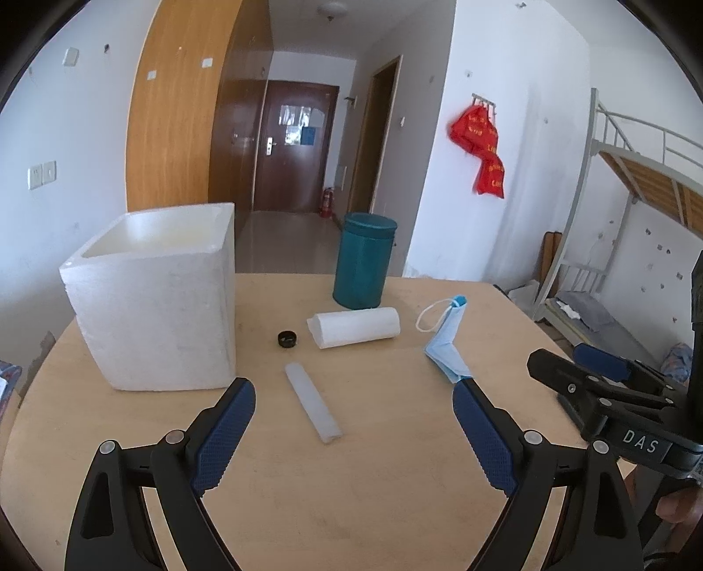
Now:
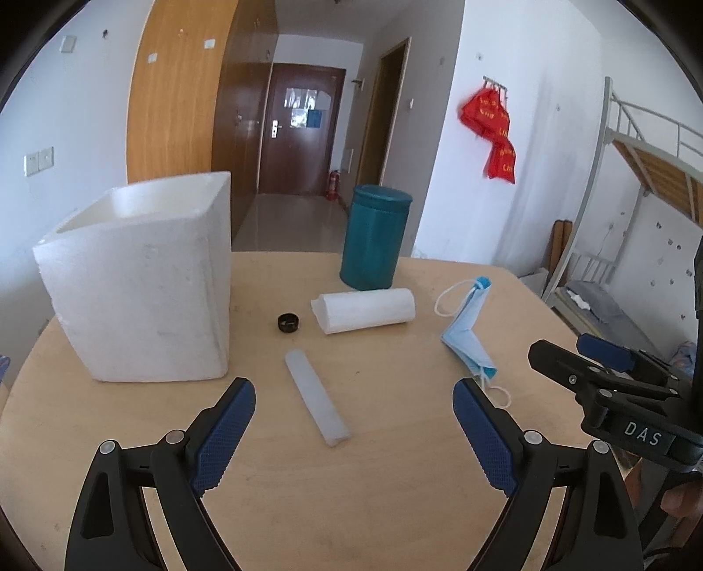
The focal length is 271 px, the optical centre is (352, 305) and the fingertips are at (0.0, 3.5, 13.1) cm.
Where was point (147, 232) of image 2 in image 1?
[172, 263]
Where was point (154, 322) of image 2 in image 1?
[174, 338]
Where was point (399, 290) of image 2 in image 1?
[385, 309]
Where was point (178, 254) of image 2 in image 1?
[197, 282]
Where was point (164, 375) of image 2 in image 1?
[178, 385]
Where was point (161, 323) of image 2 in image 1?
[179, 339]
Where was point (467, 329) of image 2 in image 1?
[448, 342]
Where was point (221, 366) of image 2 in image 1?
[230, 376]
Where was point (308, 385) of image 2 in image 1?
[305, 392]
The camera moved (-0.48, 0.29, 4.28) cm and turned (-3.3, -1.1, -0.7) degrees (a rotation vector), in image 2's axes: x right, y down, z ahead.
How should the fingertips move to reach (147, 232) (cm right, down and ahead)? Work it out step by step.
In image 1: (172, 263)
Lens distortion: too large to triangulate
Depth ≈ 13.2 cm
Right of the camera ≈ -13.1 cm
Down from the camera ≈ -4.7 cm
From the fingertips = (right, down, depth) - fingertips = (-13.1, -4.7, 13.2) - (0.0, 3.5, 13.1) = (-13.1, -8.2, 0.1) cm
Between the fingers? no
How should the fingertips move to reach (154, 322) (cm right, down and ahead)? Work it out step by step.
In image 1: (174, 338)
Lens distortion: too large to triangulate
Depth ≈ 17.0 cm
Right of the camera ≈ -15.5 cm
Down from the camera ≈ 1.3 cm
From the fingertips = (right, down, depth) - fingertips = (-15.5, 1.3, 17.0) - (0.0, 3.5, 13.1) = (-15.5, -2.2, 3.9) cm
Between the fingers? no
